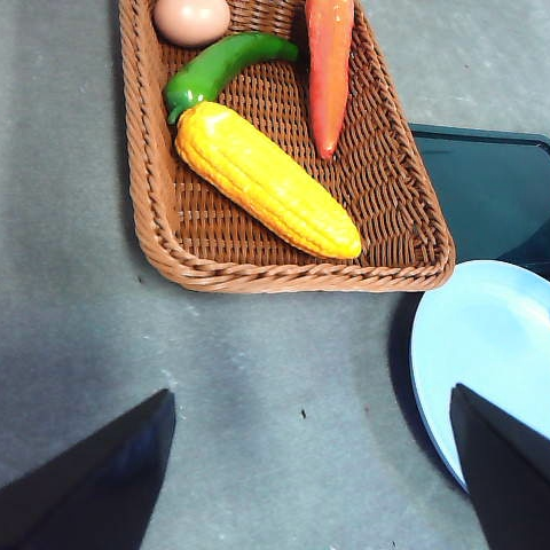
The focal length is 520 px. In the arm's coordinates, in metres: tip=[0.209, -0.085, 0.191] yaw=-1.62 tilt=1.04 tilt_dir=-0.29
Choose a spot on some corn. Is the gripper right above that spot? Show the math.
Corn: at (267, 179)
Where the gripper would land: (186, 536)
Error right in the image ≈ 0.012 m
Error up in the image ≈ 0.187 m
Image right, in the arm's axes = (cos(yaw), sin(yaw)) = (cos(-1.62), sin(-1.62)) = (-0.049, -0.999)
Image up, in the arm's axes = (-sin(yaw), cos(yaw)) = (0.999, -0.049)
Move = error right × image right + error up × image up = 0.012 × (-0.049, -0.999) + 0.187 × (0.999, -0.049) = (0.186, -0.021) m
Target = tip + move = (0.209, -0.085) + (0.186, -0.021) = (0.395, -0.106) m
Length of the move = √(0.186² + (-0.021)²) = 0.187 m
Lined up (within 0.02 m)? 0.187 ≥ 0.02, so no
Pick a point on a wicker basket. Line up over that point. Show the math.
Wicker basket: at (158, 219)
Where the gripper would land: (186, 536)
Error right in the image ≈ -0.044 m
Error up in the image ≈ 0.128 m
Image right, in the arm's axes = (cos(yaw), sin(yaw)) = (cos(-1.62), sin(-1.62)) = (-0.049, -0.999)
Image up, in the arm's axes = (-sin(yaw), cos(yaw)) = (0.999, -0.049)
Move = error right × image right + error up × image up = -0.044 × (-0.049, -0.999) + 0.128 × (0.999, -0.049) = (0.130, 0.038) m
Target = tip + move = (0.209, -0.085) + (0.130, 0.038) = (0.339, -0.047) m
Length of the move = √(0.130² + 0.038²) = 0.135 m
Already lined up (within 0.02 m)? 0.135 ≥ 0.02, so no
